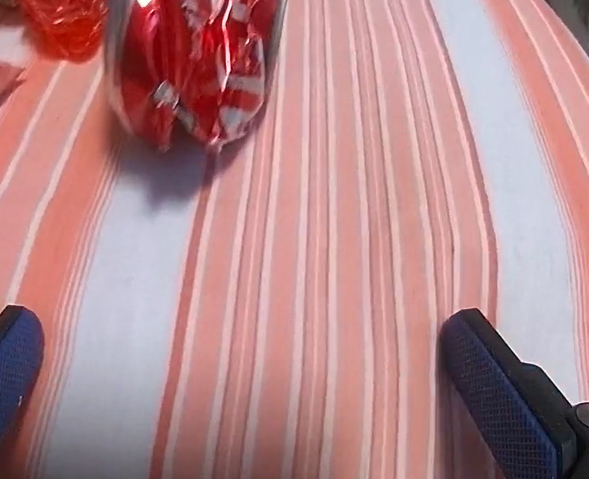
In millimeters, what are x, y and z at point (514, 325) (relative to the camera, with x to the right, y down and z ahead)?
(58, 24, 114)

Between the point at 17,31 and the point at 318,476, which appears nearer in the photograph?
the point at 318,476

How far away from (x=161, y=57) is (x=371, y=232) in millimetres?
70

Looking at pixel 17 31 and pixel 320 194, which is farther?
pixel 17 31

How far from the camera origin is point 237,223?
124 mm

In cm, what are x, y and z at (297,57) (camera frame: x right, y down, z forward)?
(0.2, -6.3, 15.7)

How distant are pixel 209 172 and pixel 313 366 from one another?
0.199 feet

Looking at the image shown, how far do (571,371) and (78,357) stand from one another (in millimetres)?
126

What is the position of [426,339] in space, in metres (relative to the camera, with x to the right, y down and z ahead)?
(0.033, 0.025, 0.112)

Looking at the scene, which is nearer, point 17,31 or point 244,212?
point 244,212

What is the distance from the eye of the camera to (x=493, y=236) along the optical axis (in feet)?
0.412

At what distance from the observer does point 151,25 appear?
9.9 centimetres

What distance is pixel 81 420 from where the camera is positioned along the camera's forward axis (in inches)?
3.75

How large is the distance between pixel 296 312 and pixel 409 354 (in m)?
0.029

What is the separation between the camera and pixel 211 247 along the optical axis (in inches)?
4.72

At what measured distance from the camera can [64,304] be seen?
108 mm

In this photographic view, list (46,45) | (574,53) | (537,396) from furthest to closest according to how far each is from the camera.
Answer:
1. (574,53)
2. (46,45)
3. (537,396)

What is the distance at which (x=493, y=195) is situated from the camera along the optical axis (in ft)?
0.433

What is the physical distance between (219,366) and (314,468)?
0.032 meters

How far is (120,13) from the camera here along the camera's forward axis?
0.323 ft

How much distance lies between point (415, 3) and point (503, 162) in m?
0.086

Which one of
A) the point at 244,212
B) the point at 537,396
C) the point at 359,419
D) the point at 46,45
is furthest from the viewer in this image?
the point at 46,45

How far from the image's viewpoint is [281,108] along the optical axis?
144 millimetres
